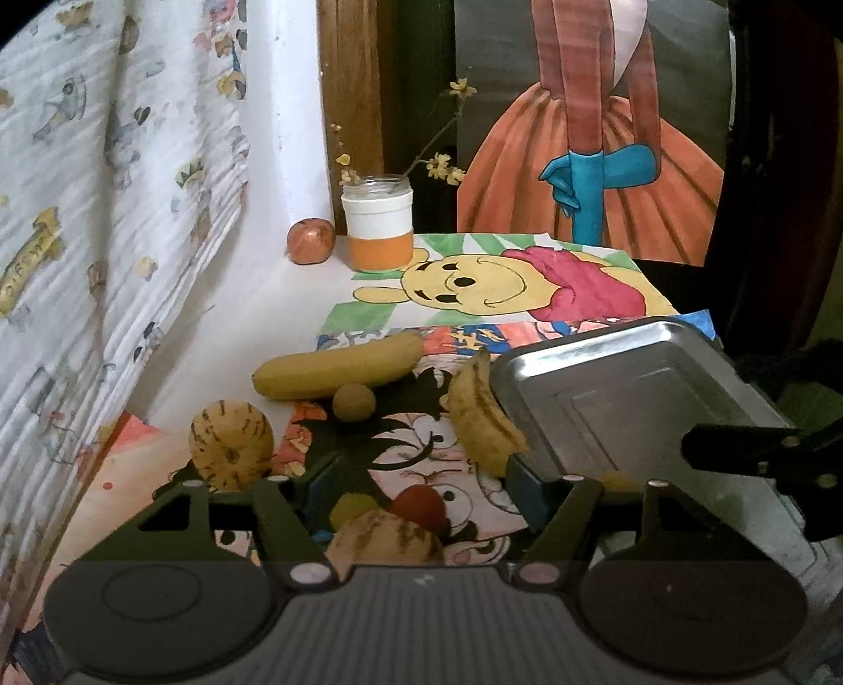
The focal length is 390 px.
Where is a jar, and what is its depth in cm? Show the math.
Pixel: (377, 224)
Edge pixels: (346, 224), (412, 222)
Size in pixels = √((412 − 346)² + (224 − 222)²) = 66 px
Actual size ≈ 7.8 cm
Distance = focal length × actual size / size in pixels = 390 × 7.8 / 66 = 46.1 cm
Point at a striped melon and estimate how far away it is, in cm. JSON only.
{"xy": [388, 543], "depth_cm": 13.5}
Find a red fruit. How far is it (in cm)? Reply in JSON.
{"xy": [420, 507], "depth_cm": 18.1}
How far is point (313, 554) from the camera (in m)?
0.065
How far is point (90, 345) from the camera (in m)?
0.179
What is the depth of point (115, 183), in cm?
18.8
